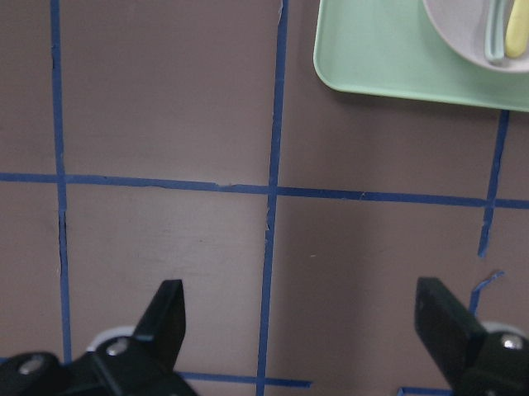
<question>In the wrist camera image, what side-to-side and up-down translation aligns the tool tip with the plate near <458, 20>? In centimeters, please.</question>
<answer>In the wrist camera view, aligning the jaws with the plate near <458, 20> takes a move of 17 centimetres to the right and 17 centimetres up.</answer>
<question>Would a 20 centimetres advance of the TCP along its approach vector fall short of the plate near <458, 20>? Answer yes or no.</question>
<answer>yes</answer>
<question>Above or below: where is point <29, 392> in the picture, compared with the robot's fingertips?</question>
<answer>Point <29, 392> appears below the robot's fingertips in the picture.</answer>
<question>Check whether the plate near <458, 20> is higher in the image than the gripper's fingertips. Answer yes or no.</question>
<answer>Yes.</answer>
